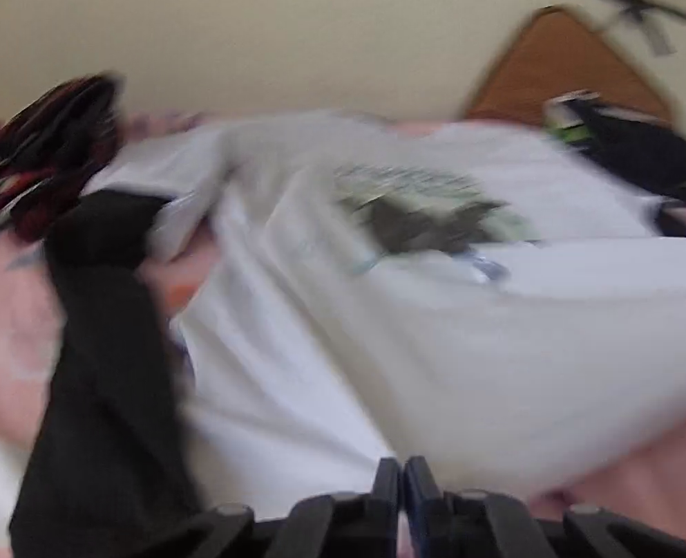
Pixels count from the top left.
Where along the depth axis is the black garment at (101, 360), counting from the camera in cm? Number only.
25.1
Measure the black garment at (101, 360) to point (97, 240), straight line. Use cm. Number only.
10.5
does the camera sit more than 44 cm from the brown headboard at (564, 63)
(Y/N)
Y
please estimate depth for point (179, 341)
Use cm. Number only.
26.9
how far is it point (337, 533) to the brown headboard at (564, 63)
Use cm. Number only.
73.8
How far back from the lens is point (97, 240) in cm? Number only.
32.1
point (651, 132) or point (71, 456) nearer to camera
point (71, 456)
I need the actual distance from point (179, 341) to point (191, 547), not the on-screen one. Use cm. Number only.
20.1
